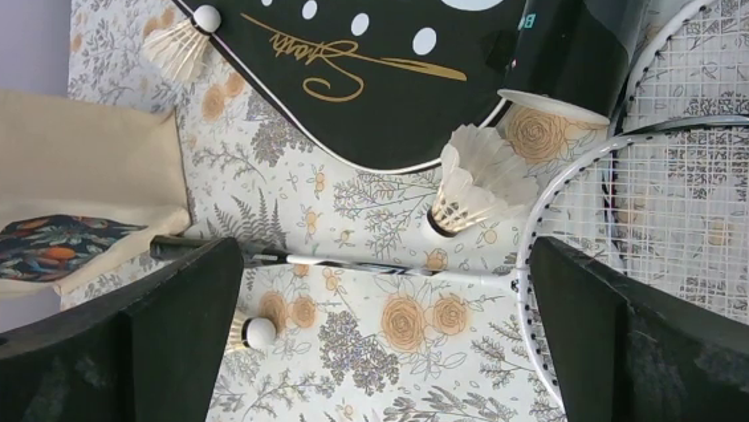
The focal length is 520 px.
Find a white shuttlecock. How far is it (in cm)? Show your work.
Location: (175, 49)
Opposite edges: (160, 68), (216, 11)
Size in pixels = sqrt((216 - 160)**2 + (68 - 11)**2) = 80 px
Real size ~ 8.3 cm
Depth = focal length * real size / size in pixels = 520 * 8.3 / 80 = 54.0 cm
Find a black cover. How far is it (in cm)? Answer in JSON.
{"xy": [332, 47], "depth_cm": 44.4}
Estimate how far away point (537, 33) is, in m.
0.279
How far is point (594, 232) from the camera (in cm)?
31.5
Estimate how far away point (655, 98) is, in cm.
30.0
